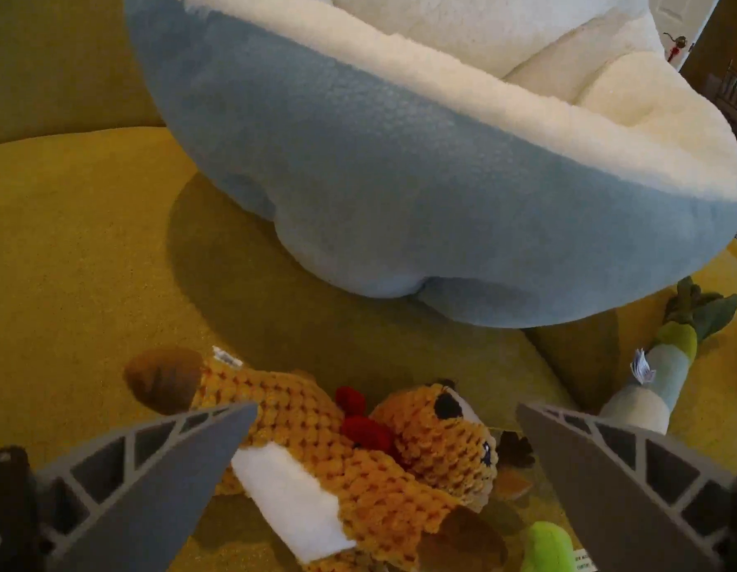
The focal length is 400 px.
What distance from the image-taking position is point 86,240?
296 millimetres

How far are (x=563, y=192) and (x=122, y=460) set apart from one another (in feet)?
0.545

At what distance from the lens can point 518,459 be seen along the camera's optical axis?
0.208 meters

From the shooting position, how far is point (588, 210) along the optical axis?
158 mm

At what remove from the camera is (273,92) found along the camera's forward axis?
162 mm

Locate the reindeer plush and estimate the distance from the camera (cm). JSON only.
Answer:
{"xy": [351, 467], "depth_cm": 15.3}

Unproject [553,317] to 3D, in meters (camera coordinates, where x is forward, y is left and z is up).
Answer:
(0.241, -0.115, -0.019)

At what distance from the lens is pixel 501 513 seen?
0.719 feet

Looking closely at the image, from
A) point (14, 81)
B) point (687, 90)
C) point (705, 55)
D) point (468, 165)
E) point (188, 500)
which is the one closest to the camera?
point (188, 500)

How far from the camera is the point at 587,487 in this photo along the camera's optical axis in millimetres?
76

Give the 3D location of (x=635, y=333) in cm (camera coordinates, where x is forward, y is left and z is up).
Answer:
(37.0, -26.5, -4.7)

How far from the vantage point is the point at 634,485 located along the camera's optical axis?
6.1 centimetres

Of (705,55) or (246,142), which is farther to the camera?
(705,55)

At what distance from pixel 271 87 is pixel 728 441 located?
18.25 inches

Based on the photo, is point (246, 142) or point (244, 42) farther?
point (246, 142)

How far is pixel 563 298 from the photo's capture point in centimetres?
20.8

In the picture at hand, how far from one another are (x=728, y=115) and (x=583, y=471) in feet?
11.869

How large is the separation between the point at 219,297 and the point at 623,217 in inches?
9.87
